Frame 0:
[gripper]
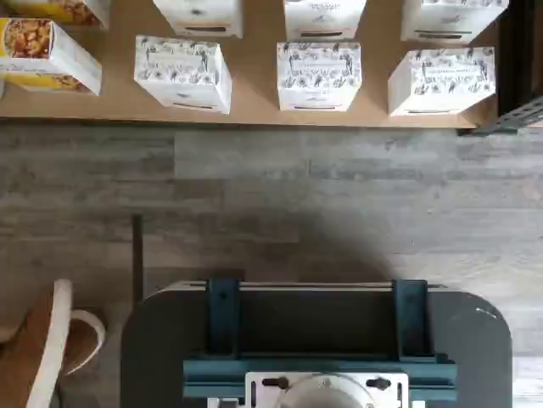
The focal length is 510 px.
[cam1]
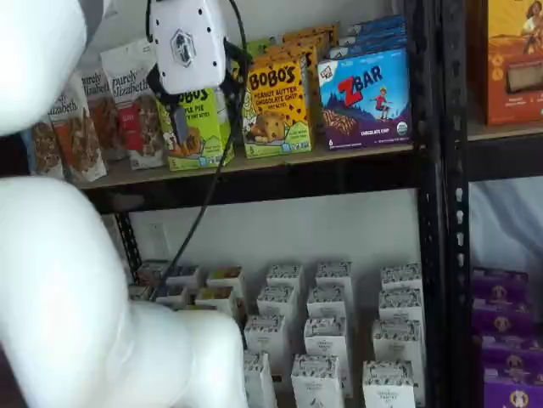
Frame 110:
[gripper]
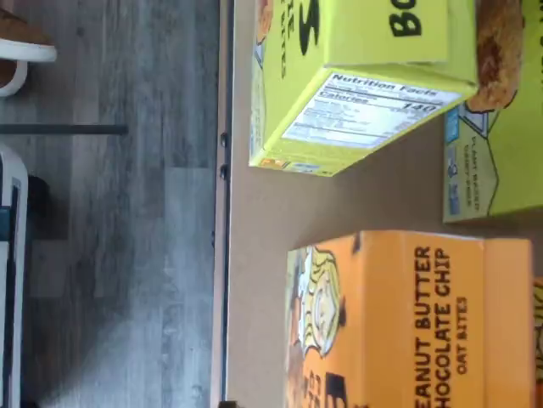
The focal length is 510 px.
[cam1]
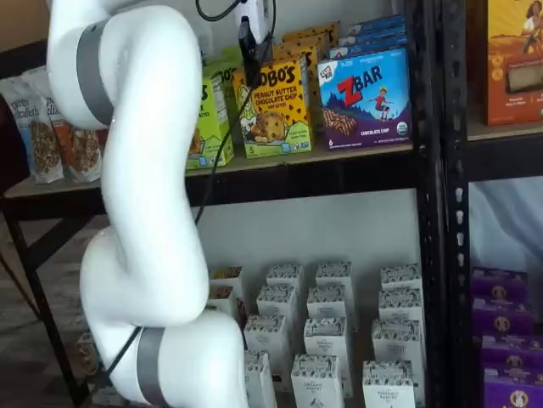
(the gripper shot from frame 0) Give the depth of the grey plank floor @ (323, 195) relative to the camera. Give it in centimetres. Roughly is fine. 99
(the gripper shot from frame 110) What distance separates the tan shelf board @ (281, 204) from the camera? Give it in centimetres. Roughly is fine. 29
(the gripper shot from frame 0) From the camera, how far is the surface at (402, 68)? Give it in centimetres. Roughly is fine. 80
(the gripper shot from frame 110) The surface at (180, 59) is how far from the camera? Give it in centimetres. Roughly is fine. 102
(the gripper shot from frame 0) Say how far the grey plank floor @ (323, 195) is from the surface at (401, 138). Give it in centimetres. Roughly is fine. 19
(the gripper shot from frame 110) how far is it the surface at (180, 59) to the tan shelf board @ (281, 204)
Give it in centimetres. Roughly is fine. 82
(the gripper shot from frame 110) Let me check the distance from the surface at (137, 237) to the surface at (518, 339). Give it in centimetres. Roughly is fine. 89
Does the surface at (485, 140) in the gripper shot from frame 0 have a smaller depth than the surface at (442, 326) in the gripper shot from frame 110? Nope.
